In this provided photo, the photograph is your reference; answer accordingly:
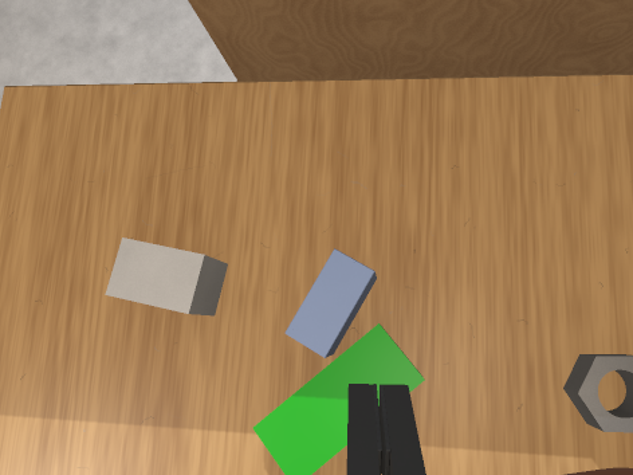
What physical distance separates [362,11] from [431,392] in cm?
48.6

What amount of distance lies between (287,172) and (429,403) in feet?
0.469

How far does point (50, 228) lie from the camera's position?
0.259 metres

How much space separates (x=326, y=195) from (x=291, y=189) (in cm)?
2.0

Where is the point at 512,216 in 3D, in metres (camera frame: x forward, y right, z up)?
(0.215, 0.102, 0.011)

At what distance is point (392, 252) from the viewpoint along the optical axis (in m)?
0.221

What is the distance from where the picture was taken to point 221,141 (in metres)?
0.252

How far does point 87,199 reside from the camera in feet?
0.849

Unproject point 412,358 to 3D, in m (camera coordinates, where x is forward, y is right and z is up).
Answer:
(0.208, 0.048, -0.061)

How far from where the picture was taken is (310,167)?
23.9cm

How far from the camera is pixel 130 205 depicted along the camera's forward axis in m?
0.253

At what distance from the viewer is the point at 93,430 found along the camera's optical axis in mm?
229

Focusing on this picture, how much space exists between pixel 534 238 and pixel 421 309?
68mm

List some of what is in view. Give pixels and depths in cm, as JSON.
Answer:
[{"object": "block", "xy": [325, 403], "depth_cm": 19.5}]

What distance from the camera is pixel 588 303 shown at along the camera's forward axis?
199 mm
